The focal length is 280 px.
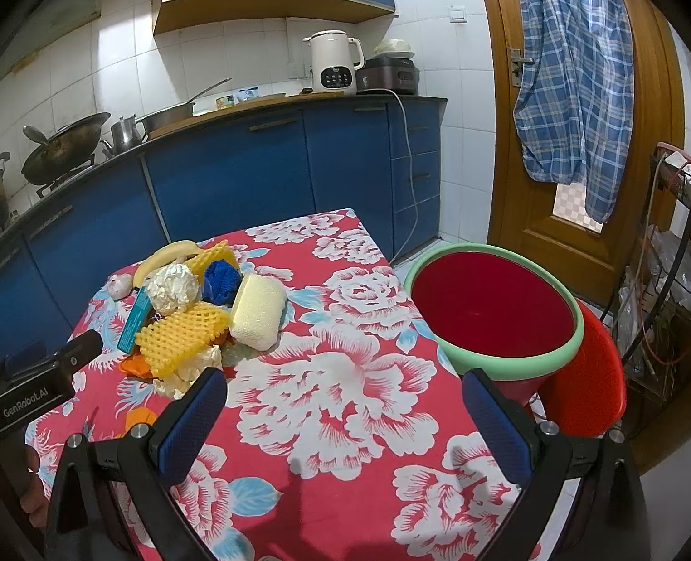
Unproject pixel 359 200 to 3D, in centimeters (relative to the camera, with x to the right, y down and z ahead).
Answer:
(5.3, -30.2, 101.3)

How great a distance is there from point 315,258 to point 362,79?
1.14 metres

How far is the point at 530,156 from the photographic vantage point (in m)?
0.88

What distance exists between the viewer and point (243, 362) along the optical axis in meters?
0.24

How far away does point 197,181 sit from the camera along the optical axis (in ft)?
2.00

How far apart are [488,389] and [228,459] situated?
18.6 centimetres

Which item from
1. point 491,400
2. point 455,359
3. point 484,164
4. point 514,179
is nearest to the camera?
point 491,400

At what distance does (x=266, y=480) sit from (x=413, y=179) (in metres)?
1.23

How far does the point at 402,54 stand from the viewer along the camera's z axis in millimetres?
936

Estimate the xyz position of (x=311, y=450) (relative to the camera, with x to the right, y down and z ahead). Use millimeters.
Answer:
(-24, 120, 170)

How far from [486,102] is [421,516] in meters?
1.36

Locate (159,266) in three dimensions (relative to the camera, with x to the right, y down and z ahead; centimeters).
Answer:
(-33.0, -2.7, 41.5)

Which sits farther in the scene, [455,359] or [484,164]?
[484,164]

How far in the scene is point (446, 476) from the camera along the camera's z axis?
0.14m

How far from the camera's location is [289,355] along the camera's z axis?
249mm

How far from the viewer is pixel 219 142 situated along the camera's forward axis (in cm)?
60.3

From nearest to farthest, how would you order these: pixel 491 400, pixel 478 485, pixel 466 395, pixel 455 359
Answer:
pixel 491 400 → pixel 466 395 → pixel 478 485 → pixel 455 359

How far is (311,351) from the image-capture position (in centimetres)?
25.0

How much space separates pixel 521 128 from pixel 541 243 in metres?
0.53

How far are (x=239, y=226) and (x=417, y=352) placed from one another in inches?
26.15

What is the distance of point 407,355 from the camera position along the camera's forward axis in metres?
0.23

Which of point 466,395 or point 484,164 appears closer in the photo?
point 466,395

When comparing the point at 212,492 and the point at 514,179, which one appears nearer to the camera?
the point at 212,492
